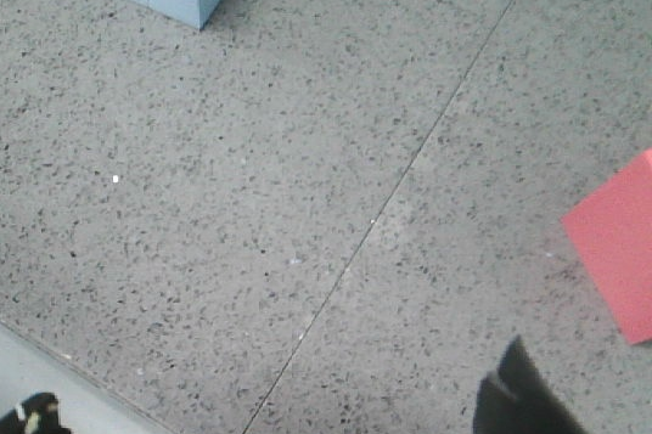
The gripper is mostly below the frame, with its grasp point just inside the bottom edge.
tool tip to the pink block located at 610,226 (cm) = 19.1
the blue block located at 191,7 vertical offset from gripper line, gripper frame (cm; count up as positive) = +8.7
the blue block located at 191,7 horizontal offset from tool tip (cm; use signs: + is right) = -3.4
